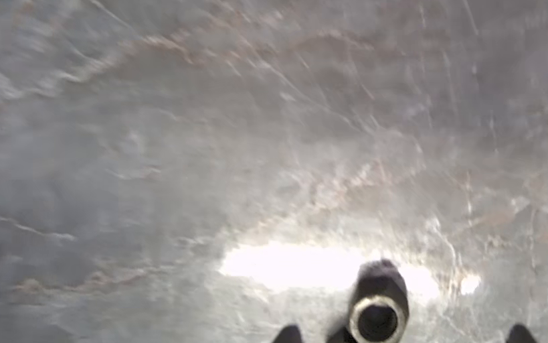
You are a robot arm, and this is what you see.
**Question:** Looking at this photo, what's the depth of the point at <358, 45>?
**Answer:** roughly 15.2 cm

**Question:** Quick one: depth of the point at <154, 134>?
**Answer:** roughly 17.5 cm

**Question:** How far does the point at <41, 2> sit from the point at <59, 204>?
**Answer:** roughly 6.6 cm

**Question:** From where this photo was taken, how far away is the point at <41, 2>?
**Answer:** roughly 17.1 cm

